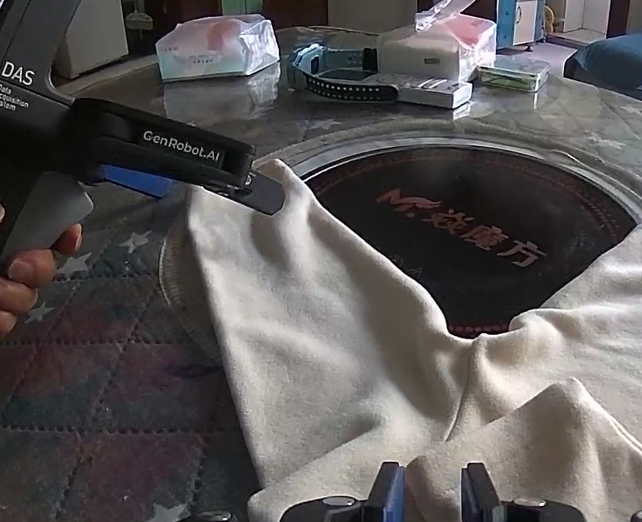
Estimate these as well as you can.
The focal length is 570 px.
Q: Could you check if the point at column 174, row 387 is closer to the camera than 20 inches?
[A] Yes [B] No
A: A
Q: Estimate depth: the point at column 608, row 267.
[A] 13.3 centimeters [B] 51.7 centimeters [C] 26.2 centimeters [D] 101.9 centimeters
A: C
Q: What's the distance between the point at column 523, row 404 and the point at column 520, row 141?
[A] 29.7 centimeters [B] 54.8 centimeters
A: A
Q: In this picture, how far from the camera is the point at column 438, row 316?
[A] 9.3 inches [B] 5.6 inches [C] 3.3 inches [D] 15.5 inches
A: A
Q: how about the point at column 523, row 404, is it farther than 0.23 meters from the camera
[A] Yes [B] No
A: B
